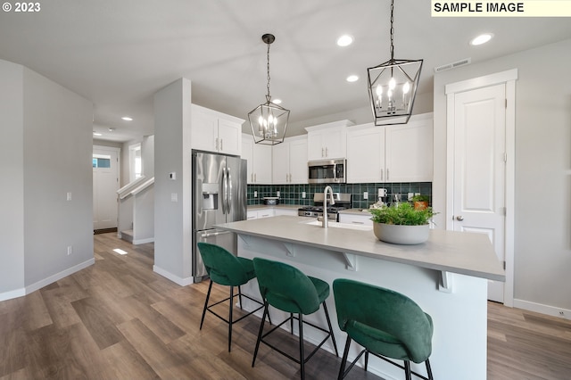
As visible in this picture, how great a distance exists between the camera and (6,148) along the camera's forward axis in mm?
2729

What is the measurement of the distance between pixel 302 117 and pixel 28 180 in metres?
4.34

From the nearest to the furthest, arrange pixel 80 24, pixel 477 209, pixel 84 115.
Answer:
pixel 80 24 → pixel 477 209 → pixel 84 115

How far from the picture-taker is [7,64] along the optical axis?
8.84 feet

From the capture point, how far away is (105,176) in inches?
280

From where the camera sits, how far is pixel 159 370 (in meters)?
1.68

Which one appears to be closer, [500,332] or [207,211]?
[500,332]

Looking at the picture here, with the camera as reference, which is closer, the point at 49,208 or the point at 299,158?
the point at 49,208

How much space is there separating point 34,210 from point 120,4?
2834 mm

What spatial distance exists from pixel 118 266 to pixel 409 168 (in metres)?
5.01

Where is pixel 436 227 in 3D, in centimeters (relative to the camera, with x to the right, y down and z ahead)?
(198, 48, 302)

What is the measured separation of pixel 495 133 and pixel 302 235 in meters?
2.61

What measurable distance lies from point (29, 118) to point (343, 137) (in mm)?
4424

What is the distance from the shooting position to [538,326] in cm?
221

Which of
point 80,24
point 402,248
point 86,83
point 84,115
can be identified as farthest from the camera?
point 84,115

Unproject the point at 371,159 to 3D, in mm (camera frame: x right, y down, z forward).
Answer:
(1448, -518, 3883)

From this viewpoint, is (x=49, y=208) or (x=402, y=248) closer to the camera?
(x=402, y=248)

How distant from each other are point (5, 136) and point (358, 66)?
14.1ft

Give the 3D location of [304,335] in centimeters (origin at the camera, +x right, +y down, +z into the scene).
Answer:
(17, 127, 201)

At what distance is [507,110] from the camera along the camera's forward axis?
2568 mm

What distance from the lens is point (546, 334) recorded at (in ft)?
6.86

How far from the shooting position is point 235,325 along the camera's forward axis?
226 cm

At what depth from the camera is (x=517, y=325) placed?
223cm
